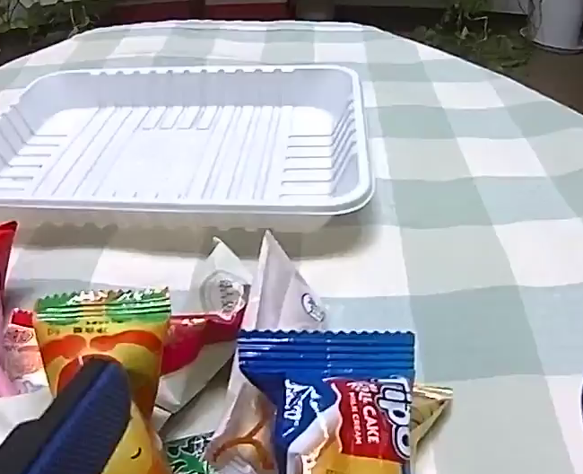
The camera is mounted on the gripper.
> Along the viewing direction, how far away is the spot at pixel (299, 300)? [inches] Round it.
10 inches.
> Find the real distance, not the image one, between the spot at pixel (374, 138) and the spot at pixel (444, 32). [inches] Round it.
75 inches.
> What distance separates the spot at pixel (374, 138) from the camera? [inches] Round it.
15 inches.
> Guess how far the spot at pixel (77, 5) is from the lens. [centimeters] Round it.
205 centimeters.
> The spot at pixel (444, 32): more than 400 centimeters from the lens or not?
No.
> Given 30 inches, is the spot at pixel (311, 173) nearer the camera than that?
Yes.
